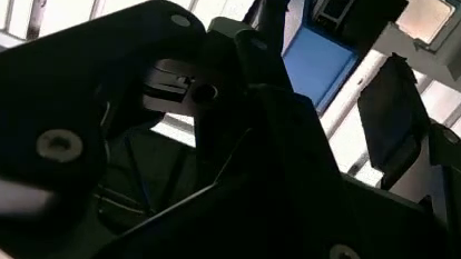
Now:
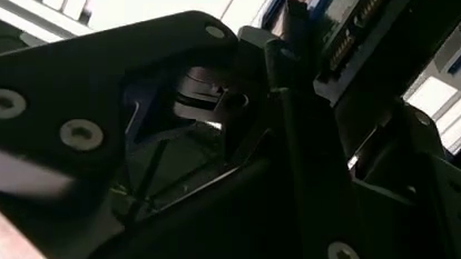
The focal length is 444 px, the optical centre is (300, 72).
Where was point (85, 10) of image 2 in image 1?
[32, 27]
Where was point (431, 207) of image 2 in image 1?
on the gripper
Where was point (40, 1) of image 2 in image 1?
out of view
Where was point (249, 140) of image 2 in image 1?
on the gripper
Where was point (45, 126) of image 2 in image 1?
on the gripper
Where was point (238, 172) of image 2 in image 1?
on the gripper
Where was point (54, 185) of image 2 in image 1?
on the gripper
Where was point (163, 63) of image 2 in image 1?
on the gripper
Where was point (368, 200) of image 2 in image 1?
on the gripper
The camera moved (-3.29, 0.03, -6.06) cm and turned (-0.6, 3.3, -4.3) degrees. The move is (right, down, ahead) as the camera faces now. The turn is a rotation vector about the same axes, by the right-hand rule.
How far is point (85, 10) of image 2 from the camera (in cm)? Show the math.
Match in image 1: (32, 27)
Lens distortion: small
Without the rotation = (32, 27) rotated by (0.6, -3.3, 4.3) degrees = (0, -1)
Disparity in x = 0 - 85 = -85 px
Pixels from centre = 0 - 300 = -300 px
Depth = (focal length * move right - pixels from centre * move ahead) / disparity = (444 * (-3.29) - (-300) * (-6.06)) / (-85) = (-1460.76 - 1818) / (-85) = -3278.76 / (-85) = 38.6 cm
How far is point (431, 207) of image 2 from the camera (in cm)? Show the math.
Match in image 1: it moves with the camera, so can't triangulate
Depth by eye: about 8.8 cm
